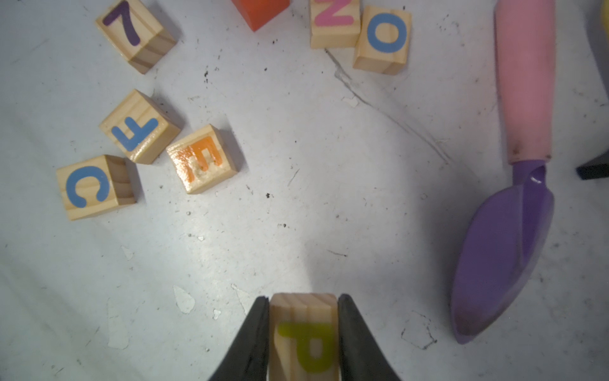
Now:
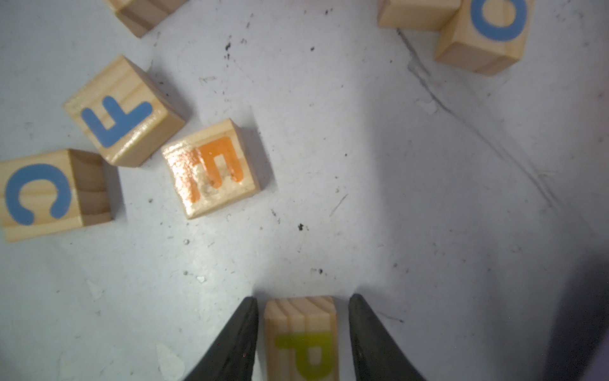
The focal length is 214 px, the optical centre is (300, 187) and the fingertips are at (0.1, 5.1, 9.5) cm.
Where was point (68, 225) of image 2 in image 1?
[109, 205]
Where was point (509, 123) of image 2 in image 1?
[411, 107]
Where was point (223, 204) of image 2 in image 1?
[211, 182]
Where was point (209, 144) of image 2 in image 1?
[197, 142]
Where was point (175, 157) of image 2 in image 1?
[176, 153]
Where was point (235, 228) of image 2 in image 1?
[221, 200]
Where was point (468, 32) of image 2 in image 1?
[367, 49]
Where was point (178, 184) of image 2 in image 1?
[179, 171]
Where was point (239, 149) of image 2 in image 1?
[218, 144]
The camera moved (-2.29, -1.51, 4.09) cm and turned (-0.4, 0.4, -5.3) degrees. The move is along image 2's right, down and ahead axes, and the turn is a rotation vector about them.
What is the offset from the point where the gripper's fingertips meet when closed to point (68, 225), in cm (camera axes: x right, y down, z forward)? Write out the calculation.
Same point in image 1: (109, 205)
Lens distortion: small
Without the rotation = (109, 205) rotated by (0.4, -0.4, 5.3) degrees = (106, 186)
Parallax in y = 186 - 225 = -39 px
Pixels from centre = 186 - 187 = -1 px
Depth = (focal length * move down - pixels from centre * move ahead) / parallax = (214 * (-1.51) - (-1) * 4.09) / (-39) = (-323.14 - (-4.09)) / (-39) = -319.05 / (-39) = 8.2 cm
Right of the camera = (x - centre x) * depth / focal length = (68 - 300) * 8.2 / 214 = -8.9 cm
Down from the camera = (y - centre y) * depth / focal length = (225 - 187) * 8.2 / 214 = 1.5 cm
Offset = (right, down, depth) - fingertips = (-8.9, 1.5, 8.2) - (0.1, 5.1, 9.5) = (-9.0, -3.6, -1.3) cm
Would closing now pinch that exact spot? no
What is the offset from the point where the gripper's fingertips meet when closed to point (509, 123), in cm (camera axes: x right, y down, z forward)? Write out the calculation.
Same point in image 1: (411, 107)
Lens distortion: small
Without the rotation = (411, 107) rotated by (0.4, -0.4, 5.3) degrees = (416, 116)
Parallax in x = 416 - 509 = -93 px
Pixels from centre = 416 - 300 = 116 px
Depth = (focal length * move right - pixels from centre * move ahead) / parallax = (214 * (-2.29) - 116 * 4.09) / (-93) = (-490.06 - 474.44) / (-93) = -964.5 / (-93) = 10.4 cm
Right of the camera ~ 10.2 cm
Down from the camera ~ -2.9 cm
Offset = (right, down, depth) - fingertips = (10.2, -2.9, 10.4) - (0.1, 5.1, 9.5) = (10.1, -8.0, 0.9) cm
Would closing now pinch that exact spot? no
